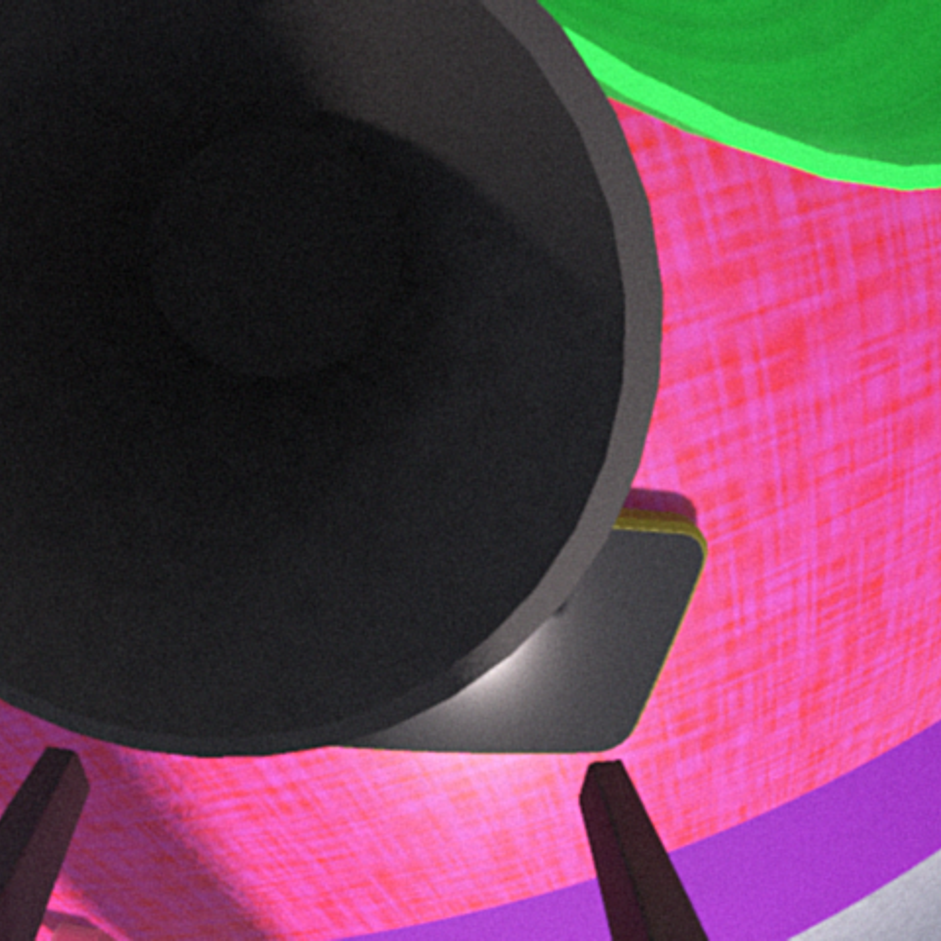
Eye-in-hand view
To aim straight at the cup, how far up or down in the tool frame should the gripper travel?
Up: 80 mm
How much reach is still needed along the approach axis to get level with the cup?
34 mm
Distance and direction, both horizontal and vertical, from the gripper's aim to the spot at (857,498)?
Right: 137 mm, up: 44 mm
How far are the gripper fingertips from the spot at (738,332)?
129 mm
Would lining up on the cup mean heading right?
No
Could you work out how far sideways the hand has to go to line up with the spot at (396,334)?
Right: 13 mm
